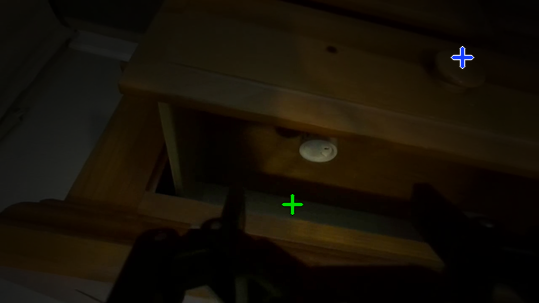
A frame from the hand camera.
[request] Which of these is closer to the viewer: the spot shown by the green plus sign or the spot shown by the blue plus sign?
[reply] The spot shown by the blue plus sign.
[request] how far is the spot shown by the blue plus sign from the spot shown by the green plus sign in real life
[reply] 15.5 in.
